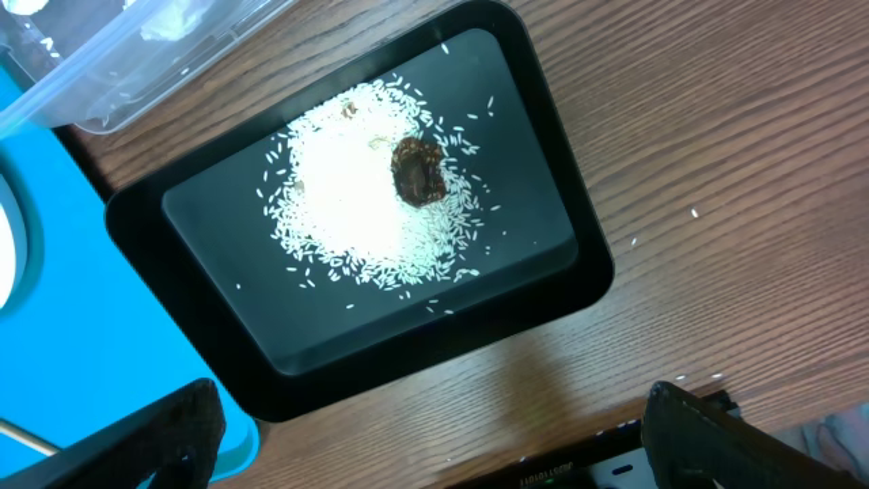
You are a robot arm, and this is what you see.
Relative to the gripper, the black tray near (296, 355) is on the left.
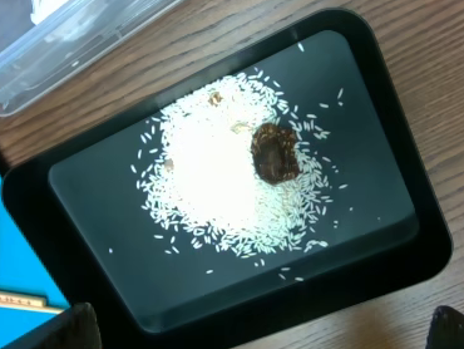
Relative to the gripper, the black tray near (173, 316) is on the left.
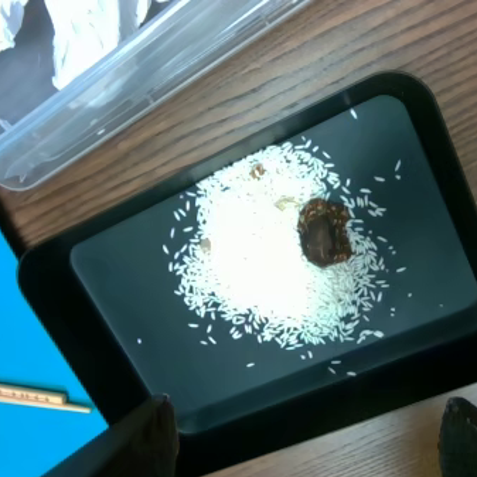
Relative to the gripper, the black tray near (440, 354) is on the right.
